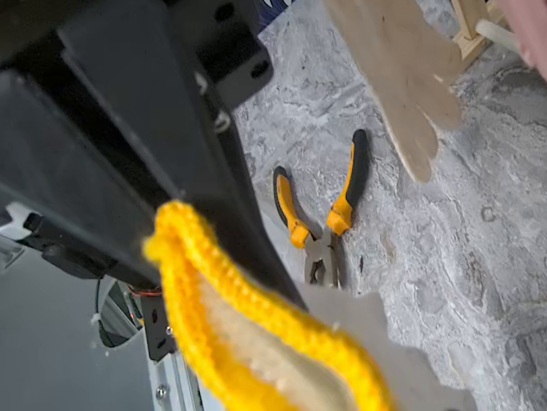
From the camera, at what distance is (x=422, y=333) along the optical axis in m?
0.329

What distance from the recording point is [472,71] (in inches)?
15.98

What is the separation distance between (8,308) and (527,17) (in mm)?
778

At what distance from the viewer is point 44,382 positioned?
1.973 feet

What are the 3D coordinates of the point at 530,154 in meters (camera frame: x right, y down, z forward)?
(0.208, -0.038, 0.330)

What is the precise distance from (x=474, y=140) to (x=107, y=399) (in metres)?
0.433

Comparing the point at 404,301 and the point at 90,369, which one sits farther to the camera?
the point at 90,369

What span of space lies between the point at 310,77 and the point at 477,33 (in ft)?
0.723

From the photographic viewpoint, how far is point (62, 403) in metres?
0.565

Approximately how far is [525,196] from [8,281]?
72.2 centimetres

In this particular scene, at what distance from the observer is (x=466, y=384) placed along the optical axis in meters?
0.292

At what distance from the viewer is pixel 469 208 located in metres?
0.346

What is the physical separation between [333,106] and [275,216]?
134mm

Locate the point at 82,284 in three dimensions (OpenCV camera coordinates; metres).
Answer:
(-0.223, 0.089, 0.649)

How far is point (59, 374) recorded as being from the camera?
23.34 inches

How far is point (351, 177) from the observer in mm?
426

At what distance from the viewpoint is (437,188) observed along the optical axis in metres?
0.376

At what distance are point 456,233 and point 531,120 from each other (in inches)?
4.44

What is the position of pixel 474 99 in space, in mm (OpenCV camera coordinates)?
(187, -92, 389)
